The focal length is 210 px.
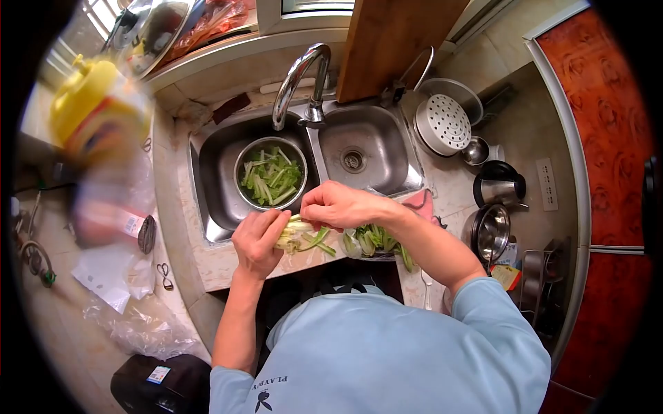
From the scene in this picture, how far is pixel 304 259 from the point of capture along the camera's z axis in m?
0.584

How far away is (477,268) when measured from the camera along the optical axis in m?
0.315

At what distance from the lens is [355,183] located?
0.820 metres

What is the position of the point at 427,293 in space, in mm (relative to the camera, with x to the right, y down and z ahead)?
(320, 301, 648)

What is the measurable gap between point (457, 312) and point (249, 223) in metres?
0.354

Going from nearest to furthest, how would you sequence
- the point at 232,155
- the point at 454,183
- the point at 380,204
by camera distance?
the point at 380,204
the point at 454,183
the point at 232,155

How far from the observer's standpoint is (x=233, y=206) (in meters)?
0.740

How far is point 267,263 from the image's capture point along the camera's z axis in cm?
30.7

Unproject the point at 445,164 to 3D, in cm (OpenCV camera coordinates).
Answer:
(38.3, -14.7, 66.2)

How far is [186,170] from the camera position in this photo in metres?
0.548

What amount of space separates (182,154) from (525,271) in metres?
1.263

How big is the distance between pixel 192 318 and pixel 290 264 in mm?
329

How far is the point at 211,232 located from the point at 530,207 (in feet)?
3.510

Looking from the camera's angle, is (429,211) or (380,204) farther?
(429,211)

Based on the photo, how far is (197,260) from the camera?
545 mm

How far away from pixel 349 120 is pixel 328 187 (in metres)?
0.567

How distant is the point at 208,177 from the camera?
0.695 meters

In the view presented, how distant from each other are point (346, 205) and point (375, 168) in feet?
1.858

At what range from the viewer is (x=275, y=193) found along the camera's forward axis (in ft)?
2.300

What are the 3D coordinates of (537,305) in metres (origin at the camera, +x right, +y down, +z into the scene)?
(0.697, 0.341, 0.413)

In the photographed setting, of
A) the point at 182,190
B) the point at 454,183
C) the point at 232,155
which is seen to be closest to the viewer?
the point at 182,190

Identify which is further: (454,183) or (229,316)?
(454,183)

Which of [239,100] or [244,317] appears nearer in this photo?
[244,317]
